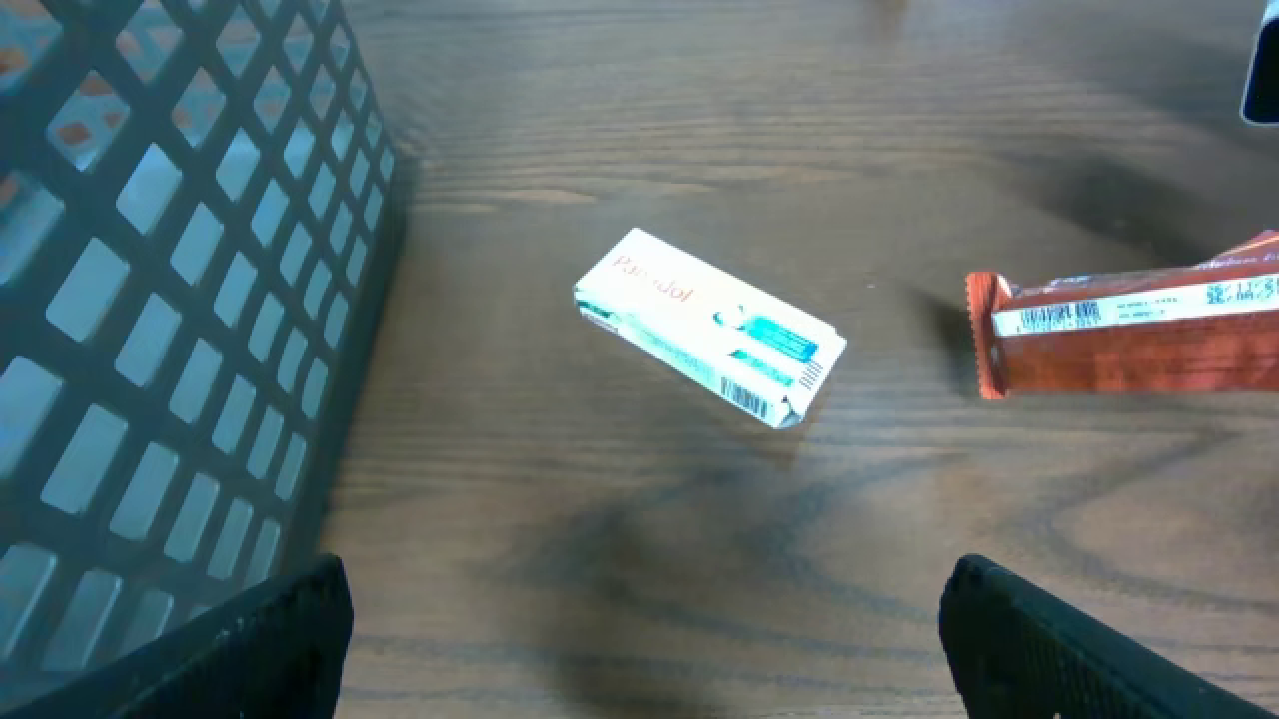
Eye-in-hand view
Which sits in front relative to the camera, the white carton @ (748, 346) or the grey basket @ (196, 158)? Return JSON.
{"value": "grey basket"}

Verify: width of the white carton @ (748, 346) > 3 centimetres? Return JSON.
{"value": true}

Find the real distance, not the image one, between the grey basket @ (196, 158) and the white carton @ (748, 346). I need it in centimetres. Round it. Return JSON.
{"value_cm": 22}

